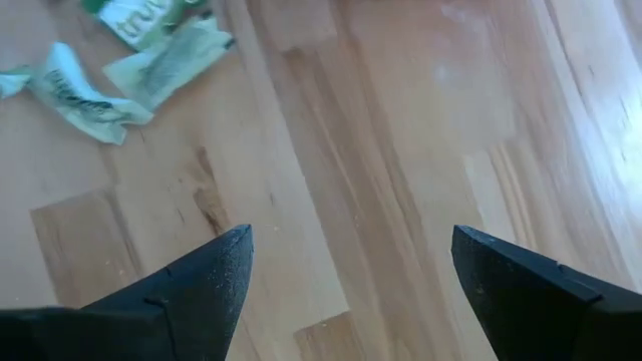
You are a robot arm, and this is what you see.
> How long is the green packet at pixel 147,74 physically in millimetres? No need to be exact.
My estimate is 61 mm.
